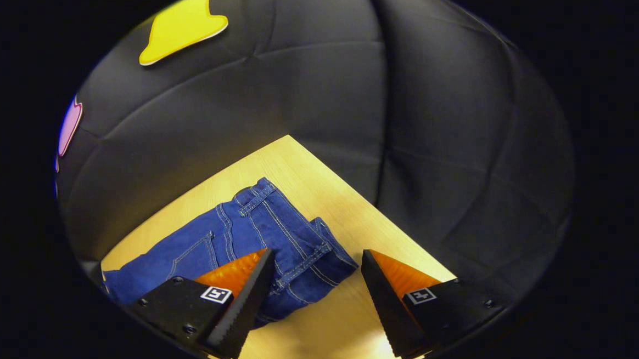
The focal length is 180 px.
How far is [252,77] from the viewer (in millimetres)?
192

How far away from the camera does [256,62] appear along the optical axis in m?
0.176

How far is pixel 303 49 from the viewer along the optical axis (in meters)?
0.195

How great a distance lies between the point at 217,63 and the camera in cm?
14.6

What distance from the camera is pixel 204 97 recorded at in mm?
173

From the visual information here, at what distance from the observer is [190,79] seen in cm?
14.0

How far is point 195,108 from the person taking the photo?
17.5 centimetres
